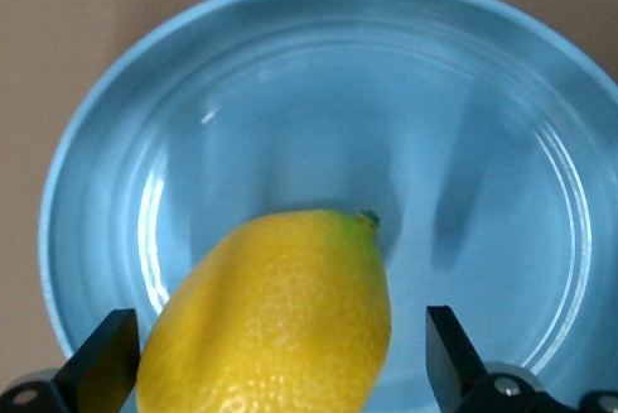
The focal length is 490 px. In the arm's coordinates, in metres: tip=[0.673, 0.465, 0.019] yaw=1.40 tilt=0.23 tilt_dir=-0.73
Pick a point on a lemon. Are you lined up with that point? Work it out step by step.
Lemon: pixel (269, 341)
Where the gripper would land: (292, 280)
Error right in the picture: about 0.005 m (measured parallel to the ground, though from here the point appears left of the landing spot)
Error up in the picture: about 0.026 m (measured parallel to the ground, though from here the point appears below the landing spot)
Picture right, in the arm's axes = (cos(yaw), sin(yaw)) = (cos(1.40), sin(1.40)) = (0.170, 0.985)
Picture up, in the arm's axes = (-sin(yaw), cos(yaw)) = (-0.985, 0.170)
Move = error right * picture right + error up * picture up = 0.005 * (0.170, 0.985) + 0.026 * (-0.985, 0.170) = (-0.025, 0.009) m
New position = tip + move = (0.673, 0.465) + (-0.025, 0.009) = (0.648, 0.474) m
Length of the move = sqrt((-0.025)^2 + 0.009^2) = 0.027 m
Lined up (within 0.02 m)? 0.027 >= 0.02, so no
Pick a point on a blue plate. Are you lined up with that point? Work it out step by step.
Blue plate: pixel (409, 99)
Where the gripper would land: (292, 280)
Error right in the picture: about 0.038 m
Error up in the picture: about 0.072 m
Picture right, in the arm's axes = (cos(yaw), sin(yaw)) = (cos(1.40), sin(1.40)) = (0.170, 0.985)
Picture up, in the arm's axes = (-sin(yaw), cos(yaw)) = (-0.985, 0.170)
Move = error right * picture right + error up * picture up = 0.038 * (0.170, 0.985) + 0.072 * (-0.985, 0.170) = (-0.064, 0.050) m
New position = tip + move = (0.673, 0.465) + (-0.064, 0.050) = (0.609, 0.515) m
Length of the move = sqrt((-0.064)^2 + 0.050^2) = 0.081 m
Lined up (within 0.02 m)? 0.081 >= 0.02, so no
